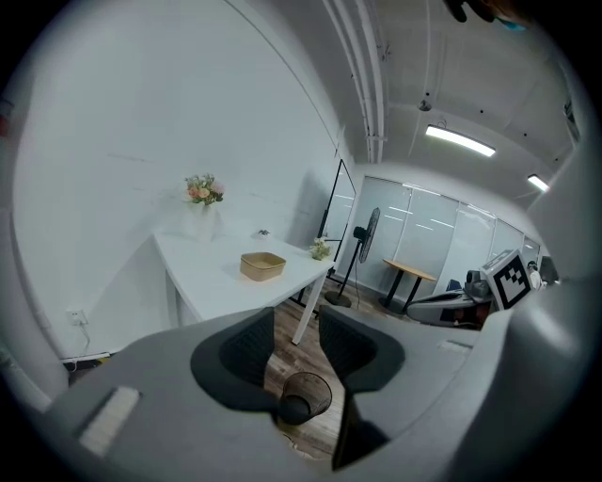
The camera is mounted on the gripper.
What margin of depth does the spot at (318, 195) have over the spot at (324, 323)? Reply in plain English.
That's about 173 cm.
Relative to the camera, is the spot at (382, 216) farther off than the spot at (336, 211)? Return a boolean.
True
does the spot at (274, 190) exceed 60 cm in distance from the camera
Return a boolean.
True
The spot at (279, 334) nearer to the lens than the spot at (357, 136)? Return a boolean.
True
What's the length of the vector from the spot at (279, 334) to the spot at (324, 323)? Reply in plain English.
Best guess: 128 cm.
